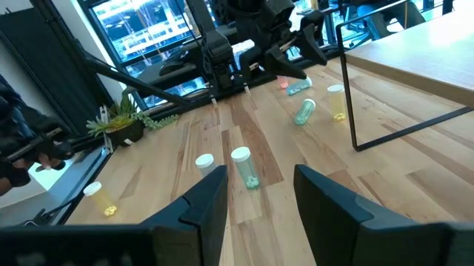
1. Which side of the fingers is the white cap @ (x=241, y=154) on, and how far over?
Left by 0.5 inches
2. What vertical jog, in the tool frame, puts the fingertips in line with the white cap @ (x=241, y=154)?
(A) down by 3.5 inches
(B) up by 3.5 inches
A
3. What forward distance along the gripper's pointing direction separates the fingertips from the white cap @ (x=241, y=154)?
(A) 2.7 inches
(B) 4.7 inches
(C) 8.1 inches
C
